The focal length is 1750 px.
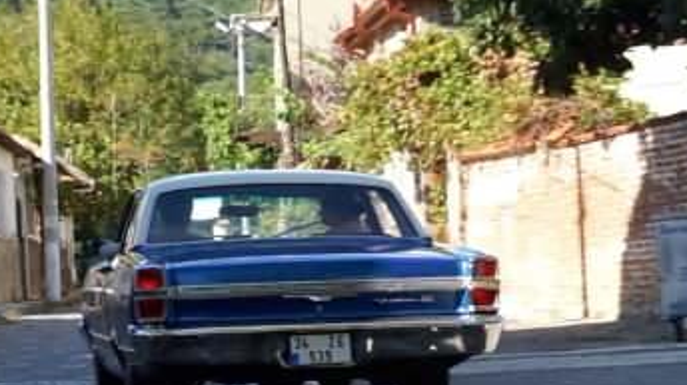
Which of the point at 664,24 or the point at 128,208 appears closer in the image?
the point at 128,208

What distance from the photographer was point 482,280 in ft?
32.3

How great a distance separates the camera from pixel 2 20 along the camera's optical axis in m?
53.2

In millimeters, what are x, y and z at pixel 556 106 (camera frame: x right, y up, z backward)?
(3241, 1305, -26773)

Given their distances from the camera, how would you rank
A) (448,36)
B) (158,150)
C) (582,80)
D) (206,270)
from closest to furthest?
(206,270)
(582,80)
(448,36)
(158,150)

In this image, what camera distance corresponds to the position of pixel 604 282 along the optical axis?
21.5 m

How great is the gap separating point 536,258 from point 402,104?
7678mm

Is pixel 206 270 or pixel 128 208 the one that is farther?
pixel 128 208

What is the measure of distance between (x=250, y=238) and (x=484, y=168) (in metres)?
16.1

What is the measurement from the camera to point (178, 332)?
938 centimetres

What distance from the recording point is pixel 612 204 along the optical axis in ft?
69.3

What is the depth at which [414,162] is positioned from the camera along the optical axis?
1234 inches

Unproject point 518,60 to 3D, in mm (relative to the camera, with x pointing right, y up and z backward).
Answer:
(3073, 2315, -30931)

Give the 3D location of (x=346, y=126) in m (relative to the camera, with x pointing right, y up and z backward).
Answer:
(0.06, 1.26, -33.42)

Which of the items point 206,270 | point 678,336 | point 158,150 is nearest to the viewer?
point 206,270

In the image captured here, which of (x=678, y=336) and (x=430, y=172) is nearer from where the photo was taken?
(x=678, y=336)

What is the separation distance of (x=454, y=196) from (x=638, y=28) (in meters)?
8.66

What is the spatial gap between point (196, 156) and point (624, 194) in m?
35.9

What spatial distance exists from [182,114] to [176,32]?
9.33 meters

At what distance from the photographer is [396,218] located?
11107 mm

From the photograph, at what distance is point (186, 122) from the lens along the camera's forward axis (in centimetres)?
5392

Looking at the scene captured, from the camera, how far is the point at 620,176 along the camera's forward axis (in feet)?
68.4

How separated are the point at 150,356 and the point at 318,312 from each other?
95 centimetres
